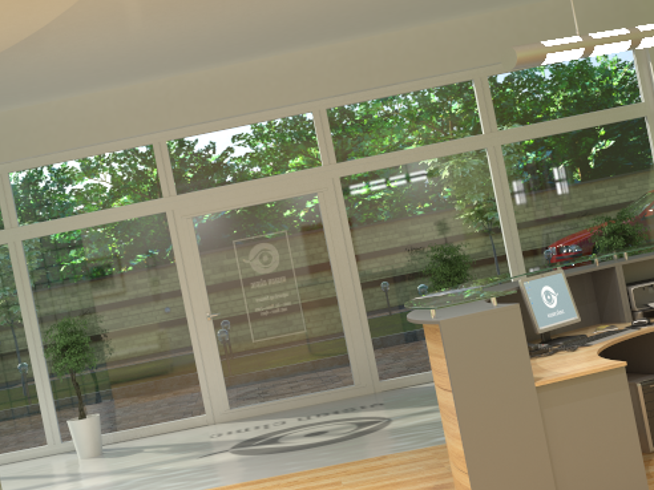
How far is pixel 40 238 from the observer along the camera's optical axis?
11741mm

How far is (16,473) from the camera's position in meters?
10.8

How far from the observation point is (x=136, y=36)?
9.53 m

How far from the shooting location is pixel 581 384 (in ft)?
18.2

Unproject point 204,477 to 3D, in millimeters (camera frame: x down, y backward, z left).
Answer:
(1740, -8726, 917)

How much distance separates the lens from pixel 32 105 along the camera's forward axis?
11.6 meters

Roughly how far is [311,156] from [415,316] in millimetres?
6237

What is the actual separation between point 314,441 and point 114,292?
3257 mm

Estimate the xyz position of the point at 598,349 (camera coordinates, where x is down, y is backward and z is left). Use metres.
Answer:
(0.54, -6.24, -1.39)

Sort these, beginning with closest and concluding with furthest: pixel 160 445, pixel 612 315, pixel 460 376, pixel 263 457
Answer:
pixel 460 376 < pixel 612 315 < pixel 263 457 < pixel 160 445

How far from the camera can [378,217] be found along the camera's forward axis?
11994 millimetres

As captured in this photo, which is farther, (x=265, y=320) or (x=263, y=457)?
(x=265, y=320)

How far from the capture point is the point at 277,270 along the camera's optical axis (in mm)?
11909

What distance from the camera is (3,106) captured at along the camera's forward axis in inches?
447

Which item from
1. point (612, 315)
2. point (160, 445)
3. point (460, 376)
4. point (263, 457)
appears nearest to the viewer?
point (460, 376)

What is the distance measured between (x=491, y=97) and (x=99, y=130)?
394cm

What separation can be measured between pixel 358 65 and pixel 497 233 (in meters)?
2.18

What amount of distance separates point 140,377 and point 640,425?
6.10 metres

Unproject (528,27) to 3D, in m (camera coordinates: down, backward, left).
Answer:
(-2.15, -12.01, -1.97)

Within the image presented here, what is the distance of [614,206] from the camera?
12.2 m

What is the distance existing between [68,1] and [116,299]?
16.0ft

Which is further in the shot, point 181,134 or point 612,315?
point 181,134

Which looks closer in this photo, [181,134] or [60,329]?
[60,329]
